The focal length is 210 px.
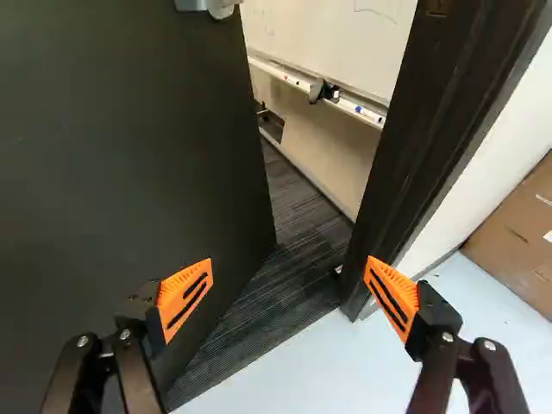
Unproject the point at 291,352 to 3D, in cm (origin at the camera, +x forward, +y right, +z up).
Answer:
(76.9, 3.4, -51.3)

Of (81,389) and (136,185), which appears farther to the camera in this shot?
(136,185)

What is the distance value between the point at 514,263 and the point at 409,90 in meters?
0.972

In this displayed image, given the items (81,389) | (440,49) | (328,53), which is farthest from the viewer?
(328,53)

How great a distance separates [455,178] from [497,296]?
917 mm

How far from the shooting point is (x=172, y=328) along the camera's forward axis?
12.9 cm

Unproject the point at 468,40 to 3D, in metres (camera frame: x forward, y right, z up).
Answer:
(0.211, 0.202, 0.193)

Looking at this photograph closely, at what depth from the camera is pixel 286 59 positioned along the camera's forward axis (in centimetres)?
103.3

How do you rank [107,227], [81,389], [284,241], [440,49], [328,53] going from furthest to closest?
[284,241], [328,53], [107,227], [440,49], [81,389]

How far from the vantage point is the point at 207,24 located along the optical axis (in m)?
0.413

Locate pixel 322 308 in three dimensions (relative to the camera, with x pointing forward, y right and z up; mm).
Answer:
(917, 176, -411)

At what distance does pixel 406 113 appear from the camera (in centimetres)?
30.7

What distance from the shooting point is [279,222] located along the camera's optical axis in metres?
1.267

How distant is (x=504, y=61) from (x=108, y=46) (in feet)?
1.683

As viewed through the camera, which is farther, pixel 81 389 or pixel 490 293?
pixel 490 293

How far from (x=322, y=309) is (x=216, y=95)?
0.892 meters

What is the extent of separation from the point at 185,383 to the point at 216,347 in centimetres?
15.4

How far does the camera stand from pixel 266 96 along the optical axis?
6.753ft

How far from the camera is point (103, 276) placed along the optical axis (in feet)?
1.349

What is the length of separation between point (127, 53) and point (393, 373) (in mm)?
1102

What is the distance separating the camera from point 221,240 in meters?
0.715

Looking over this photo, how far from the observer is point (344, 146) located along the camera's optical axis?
3.536 ft

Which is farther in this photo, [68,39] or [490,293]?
[490,293]
